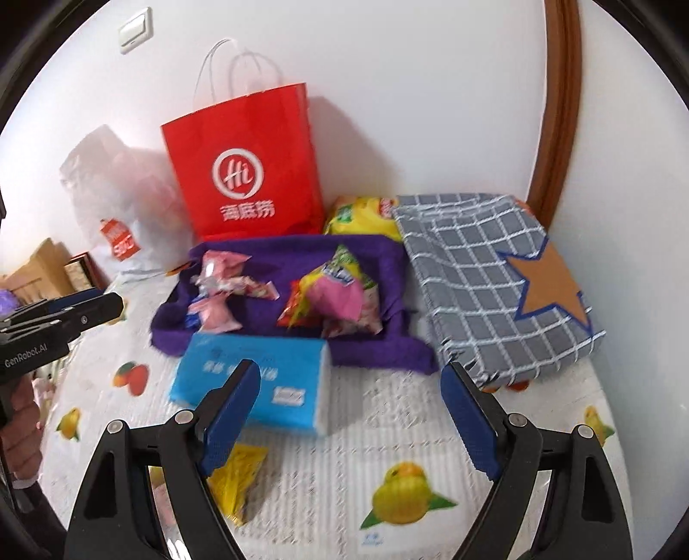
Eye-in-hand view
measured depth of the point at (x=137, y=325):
34.3 cm
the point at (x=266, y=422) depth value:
20.0 cm
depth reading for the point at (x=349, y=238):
41.2 cm
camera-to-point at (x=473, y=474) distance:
18.9 cm
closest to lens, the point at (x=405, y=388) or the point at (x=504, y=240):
the point at (x=405, y=388)
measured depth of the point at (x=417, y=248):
34.0 cm
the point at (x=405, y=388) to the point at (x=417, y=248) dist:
17.9 cm
